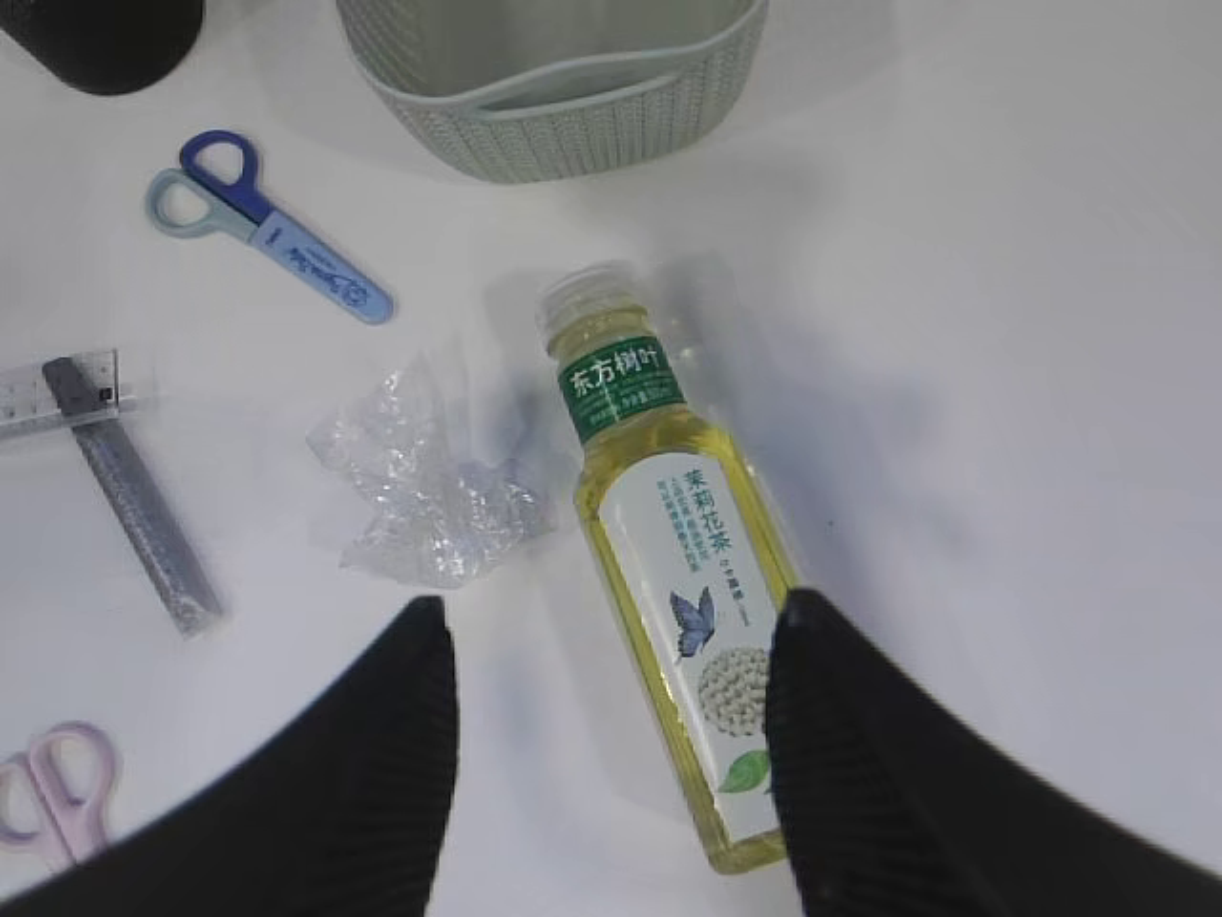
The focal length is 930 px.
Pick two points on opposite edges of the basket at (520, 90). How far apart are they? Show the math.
Real size ≈ 13.5 cm
Edge pixels: (377, 91), (739, 91)
Size in pixels = 739 − 377 = 362 px
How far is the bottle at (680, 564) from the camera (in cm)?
30.8
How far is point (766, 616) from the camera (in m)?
0.293
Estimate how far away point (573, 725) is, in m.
0.351
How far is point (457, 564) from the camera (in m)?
0.363
